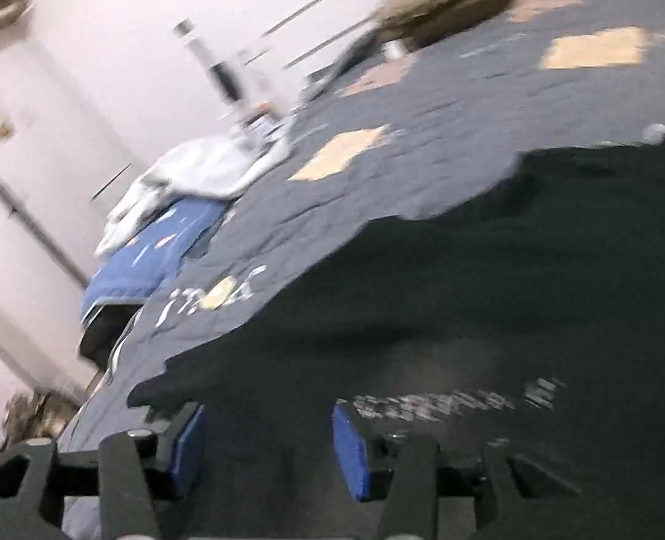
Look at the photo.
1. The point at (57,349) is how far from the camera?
168.9 centimeters
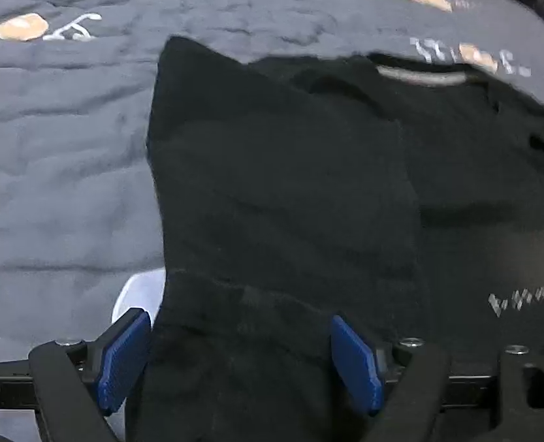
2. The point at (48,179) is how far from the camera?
25.0 centimeters
